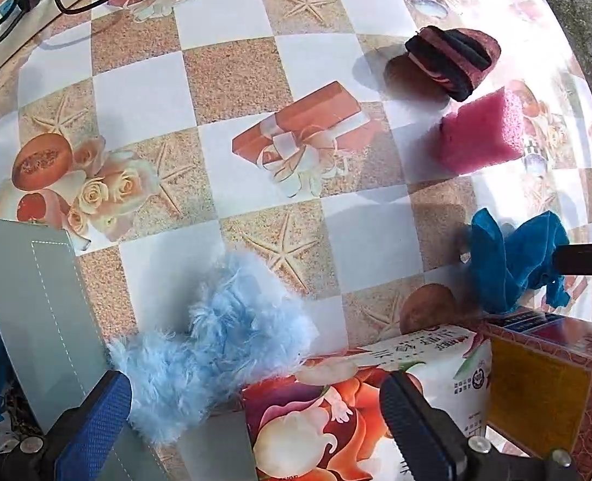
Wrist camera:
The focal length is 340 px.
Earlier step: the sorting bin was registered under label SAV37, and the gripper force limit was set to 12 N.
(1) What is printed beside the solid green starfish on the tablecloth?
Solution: The starfish printed on the tablecloth are not green; they are a sandy beige colour.
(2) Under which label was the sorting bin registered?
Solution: Label SAV37.
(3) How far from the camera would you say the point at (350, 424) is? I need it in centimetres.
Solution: ~14.8 centimeters
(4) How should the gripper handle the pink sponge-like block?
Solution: It should grasp the block gently by two opposite sides, as it appears soft and may compress under pressure.
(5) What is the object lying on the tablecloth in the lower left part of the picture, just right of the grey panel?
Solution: It is a fluffy, light blue piece of soft material.
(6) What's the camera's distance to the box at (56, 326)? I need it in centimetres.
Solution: ~13.1 centimeters
